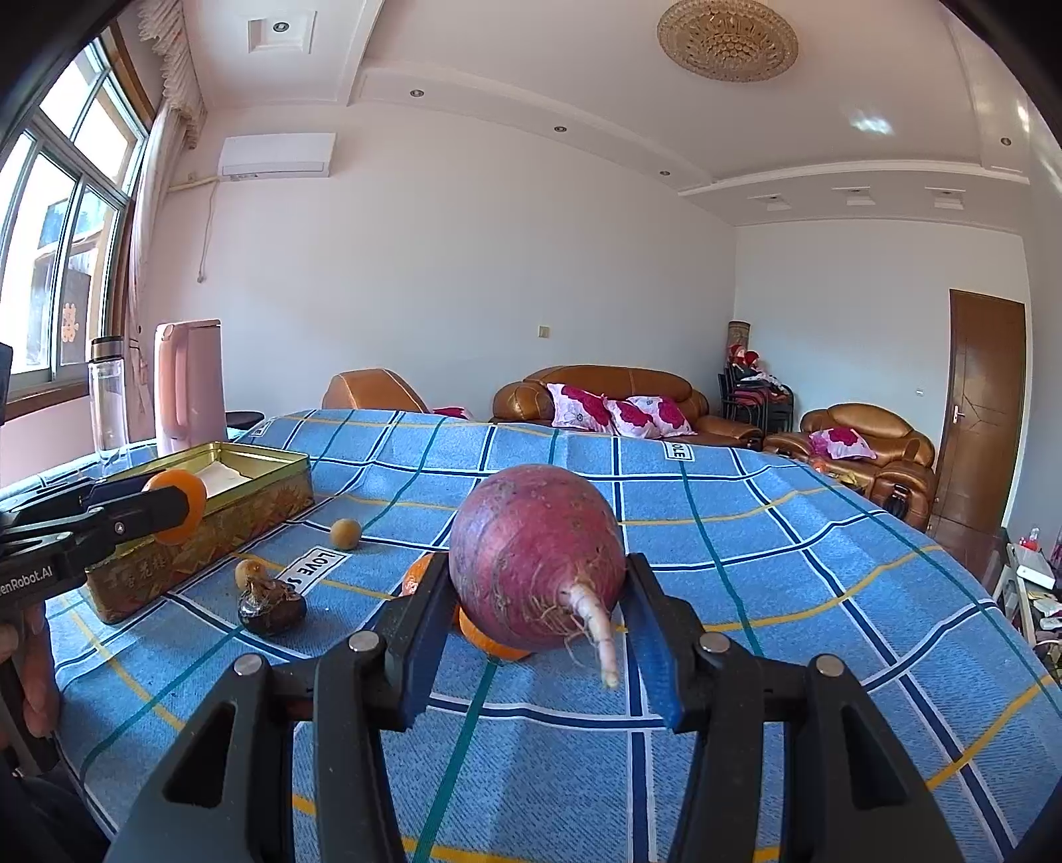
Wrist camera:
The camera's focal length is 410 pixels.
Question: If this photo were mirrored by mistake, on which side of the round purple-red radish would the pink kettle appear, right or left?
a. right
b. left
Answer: a. right

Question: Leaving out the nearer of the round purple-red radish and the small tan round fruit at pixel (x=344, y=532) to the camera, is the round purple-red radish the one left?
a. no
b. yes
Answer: a. no

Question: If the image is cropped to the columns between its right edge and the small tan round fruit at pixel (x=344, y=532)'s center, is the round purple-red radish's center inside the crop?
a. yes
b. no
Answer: a. yes

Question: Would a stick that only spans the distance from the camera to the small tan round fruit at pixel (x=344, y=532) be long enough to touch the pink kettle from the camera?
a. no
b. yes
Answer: a. no

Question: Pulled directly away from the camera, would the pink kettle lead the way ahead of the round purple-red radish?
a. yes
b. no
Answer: a. yes

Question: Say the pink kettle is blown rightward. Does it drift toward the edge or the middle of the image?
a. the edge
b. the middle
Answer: b. the middle

